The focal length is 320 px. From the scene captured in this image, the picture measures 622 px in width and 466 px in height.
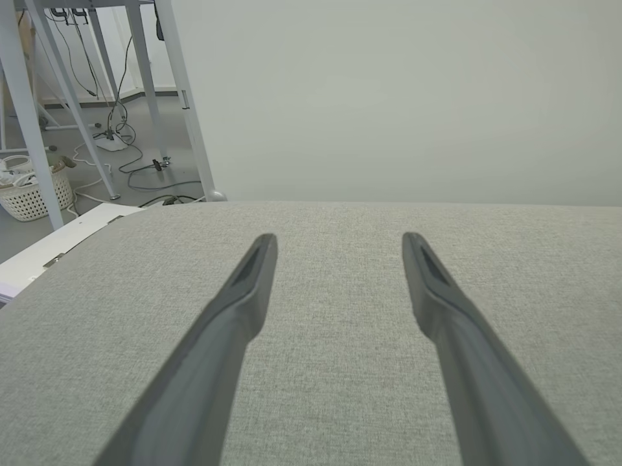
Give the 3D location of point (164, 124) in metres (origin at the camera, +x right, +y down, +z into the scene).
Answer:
(-0.931, -0.695, 2.027)

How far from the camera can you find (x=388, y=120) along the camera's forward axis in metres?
0.54

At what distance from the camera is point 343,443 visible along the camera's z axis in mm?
170

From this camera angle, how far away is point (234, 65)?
535 mm

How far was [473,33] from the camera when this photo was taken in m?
0.44

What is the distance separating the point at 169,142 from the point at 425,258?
1936 mm

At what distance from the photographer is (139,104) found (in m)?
2.54

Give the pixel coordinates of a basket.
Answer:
(32, 188)

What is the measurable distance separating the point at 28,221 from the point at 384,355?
139.3 centimetres

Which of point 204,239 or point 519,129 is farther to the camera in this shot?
point 519,129

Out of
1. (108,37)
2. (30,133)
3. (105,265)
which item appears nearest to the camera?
(105,265)

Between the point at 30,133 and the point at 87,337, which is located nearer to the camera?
the point at 87,337

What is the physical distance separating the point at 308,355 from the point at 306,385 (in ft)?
0.07

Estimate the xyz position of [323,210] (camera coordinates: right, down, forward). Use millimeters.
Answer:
(16, -28, 385)

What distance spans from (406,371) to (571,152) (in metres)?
0.55

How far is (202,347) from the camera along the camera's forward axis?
2.65 inches

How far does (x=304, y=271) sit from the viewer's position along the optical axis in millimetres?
281

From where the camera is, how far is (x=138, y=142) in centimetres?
178.2
